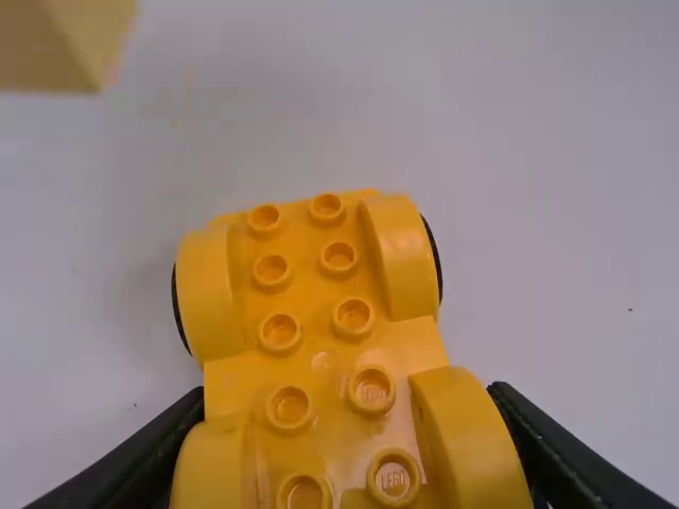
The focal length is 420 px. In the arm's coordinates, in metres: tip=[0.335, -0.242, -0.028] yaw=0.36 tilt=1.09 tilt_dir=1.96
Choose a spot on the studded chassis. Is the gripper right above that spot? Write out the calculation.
Studded chassis: pixel (312, 334)
Spot straight below the gripper: (350, 408)
Offset right in the picture ≈ -0.007 m
Offset up in the picture ≈ 0.011 m
Picture right, in the arm's axes = (cos(yaw), sin(yaw)) = (cos(0.36), sin(0.36)) = (0.936, 0.352)
Picture up, in the arm's axes = (-sin(yaw), cos(yaw)) = (-0.352, 0.936)
Move = offset right × picture right + offset up × picture up = -0.007 × (0.936, 0.352) + 0.011 × (-0.352, 0.936) = (-0.010, 0.008) m
New position = tip + move = (0.335, -0.242) + (-0.010, 0.008) = (0.325, -0.234) m
Length of the move = √((-0.010)² + 0.008²) = 0.013 m
Lined up (within 0.02 m)? 0.013 < 0.02, so yes
